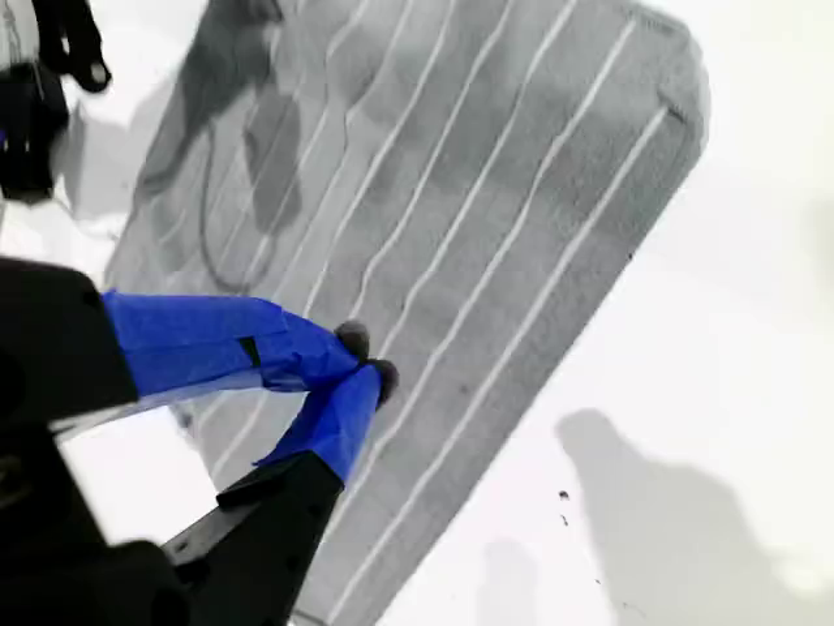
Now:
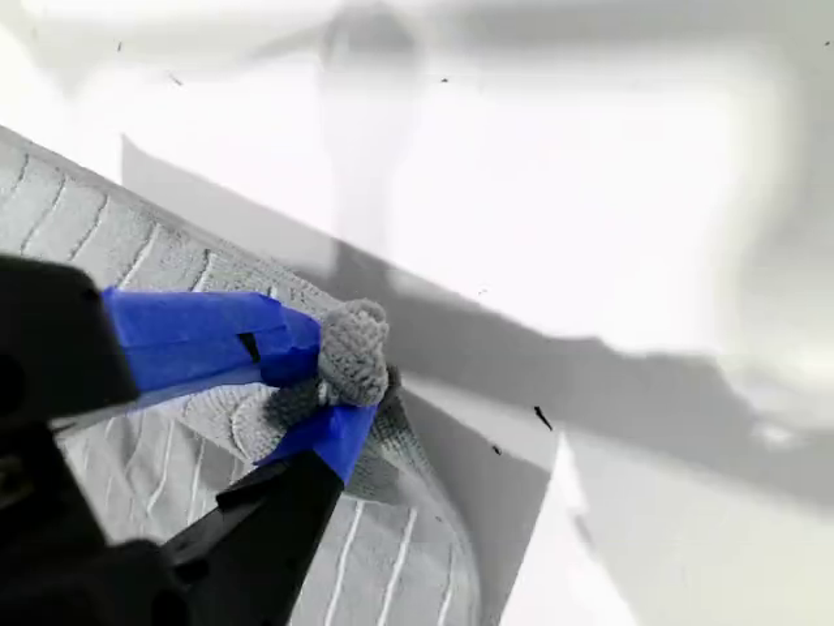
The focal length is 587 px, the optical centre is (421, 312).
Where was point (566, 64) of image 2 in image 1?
out of view
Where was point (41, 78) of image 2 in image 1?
out of view
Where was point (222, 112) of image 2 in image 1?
out of view
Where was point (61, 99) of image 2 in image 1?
out of view
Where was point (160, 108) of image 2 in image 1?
out of view
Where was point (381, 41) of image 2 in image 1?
out of view
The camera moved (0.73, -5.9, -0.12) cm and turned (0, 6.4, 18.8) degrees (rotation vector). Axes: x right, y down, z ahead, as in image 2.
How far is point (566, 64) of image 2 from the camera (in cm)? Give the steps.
In image 1: out of view, so can't triangulate
Estimated depth ≈ 15.3 cm
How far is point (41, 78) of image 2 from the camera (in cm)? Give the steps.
In image 1: out of view, so can't triangulate
Estimated depth ≈ 23.1 cm
